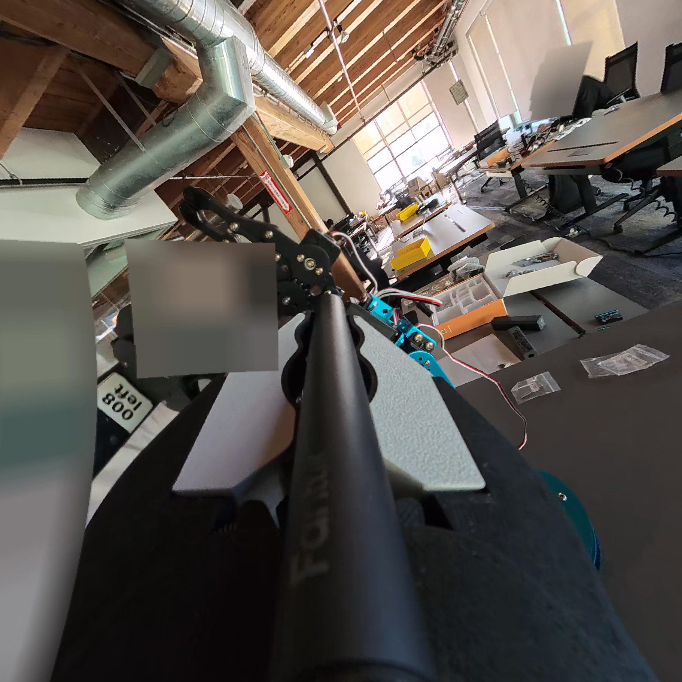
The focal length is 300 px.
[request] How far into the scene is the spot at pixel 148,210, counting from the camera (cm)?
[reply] 336.7 cm.
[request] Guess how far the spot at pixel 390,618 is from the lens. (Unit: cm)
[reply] The camera is 4.3 cm from the spot at pixel 390,618.
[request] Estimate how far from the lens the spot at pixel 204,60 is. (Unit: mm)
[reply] It's roughly 2128 mm from the lens.
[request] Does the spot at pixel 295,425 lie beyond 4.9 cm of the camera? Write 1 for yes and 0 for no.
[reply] 1
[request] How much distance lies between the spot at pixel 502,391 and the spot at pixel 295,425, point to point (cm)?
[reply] It comes to 52.3 cm.
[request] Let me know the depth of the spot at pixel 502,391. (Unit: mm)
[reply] 512 mm.
